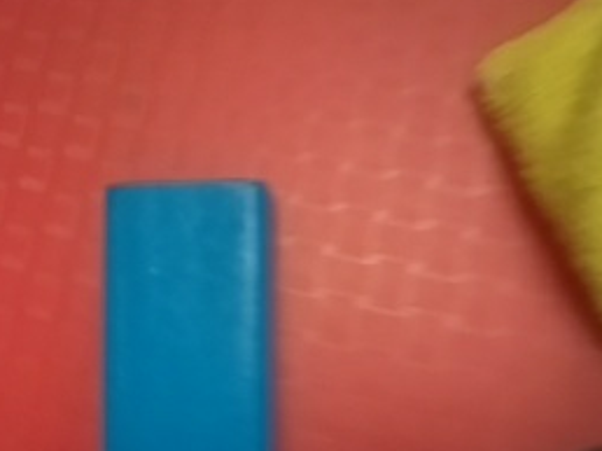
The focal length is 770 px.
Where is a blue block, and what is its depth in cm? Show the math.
Pixel: (187, 241)
Opposite edges: (106, 361), (271, 361)
Size in the image = 271 - 106 = 165 px
Physical size ≈ 3.0 cm
Distance from the camera = focal length * physical size / size in the image = 770 * 3.0 / 165 = 14.0 cm
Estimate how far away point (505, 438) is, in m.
0.14
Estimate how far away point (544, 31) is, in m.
0.13
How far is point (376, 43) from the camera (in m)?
0.15
